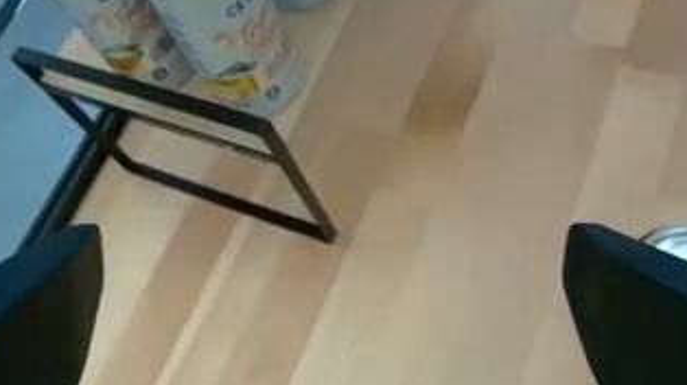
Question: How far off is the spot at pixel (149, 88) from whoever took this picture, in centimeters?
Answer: Its depth is about 41.2 centimeters.

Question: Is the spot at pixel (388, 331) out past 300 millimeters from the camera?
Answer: yes

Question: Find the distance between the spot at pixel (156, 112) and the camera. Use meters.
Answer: It's 0.443 meters away.

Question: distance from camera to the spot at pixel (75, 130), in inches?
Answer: I'd estimate 67.9 inches.

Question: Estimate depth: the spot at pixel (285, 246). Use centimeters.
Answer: It's 55.2 centimeters away.

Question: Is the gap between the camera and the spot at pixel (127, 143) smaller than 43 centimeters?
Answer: no

